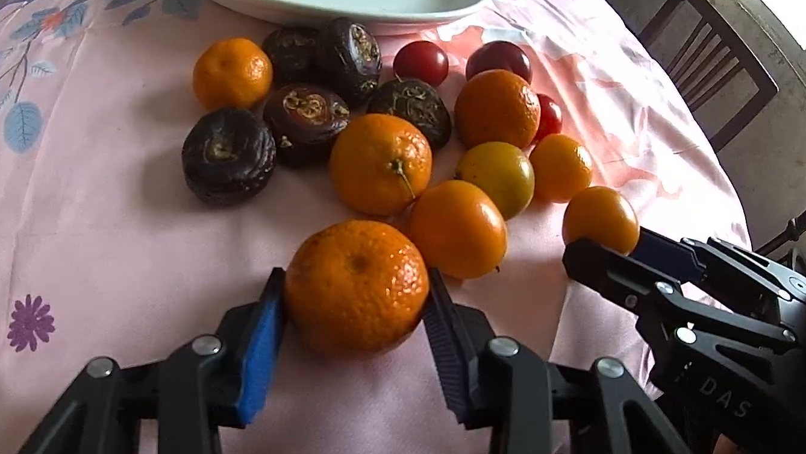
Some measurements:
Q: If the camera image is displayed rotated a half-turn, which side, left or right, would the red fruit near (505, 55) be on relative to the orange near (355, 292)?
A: Left.
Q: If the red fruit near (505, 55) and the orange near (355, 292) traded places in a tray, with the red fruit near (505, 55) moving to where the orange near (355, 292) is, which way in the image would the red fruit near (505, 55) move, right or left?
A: Left.
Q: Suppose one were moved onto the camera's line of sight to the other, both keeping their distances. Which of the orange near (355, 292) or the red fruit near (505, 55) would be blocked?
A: The red fruit.
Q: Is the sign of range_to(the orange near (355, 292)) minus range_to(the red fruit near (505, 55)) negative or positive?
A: Negative.
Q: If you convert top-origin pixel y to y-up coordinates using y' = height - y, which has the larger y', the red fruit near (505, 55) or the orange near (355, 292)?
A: The red fruit.
